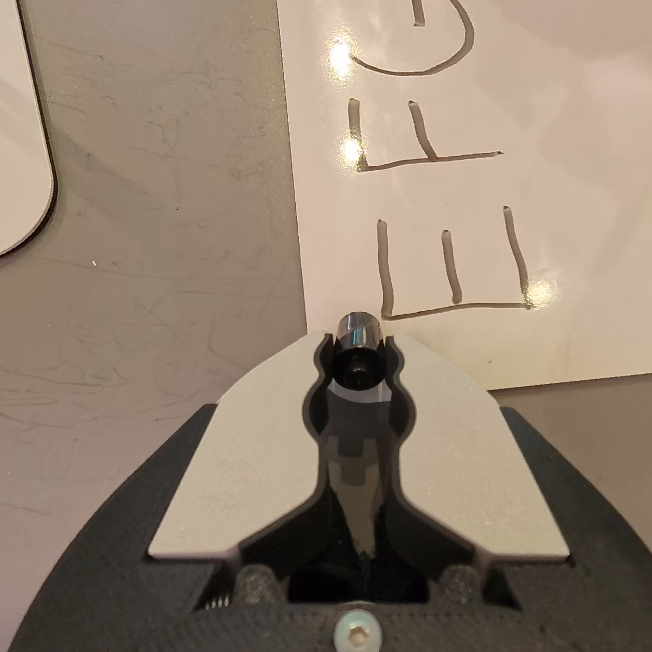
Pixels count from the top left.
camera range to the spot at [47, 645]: 0.050 m.
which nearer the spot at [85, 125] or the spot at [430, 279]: The spot at [430, 279].
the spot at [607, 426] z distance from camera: 0.136 m.
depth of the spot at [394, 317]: 0.151 m.
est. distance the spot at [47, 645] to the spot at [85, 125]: 0.187 m.
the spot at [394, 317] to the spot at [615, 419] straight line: 0.094 m.
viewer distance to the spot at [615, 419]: 0.136 m.
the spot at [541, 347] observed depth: 0.146 m.
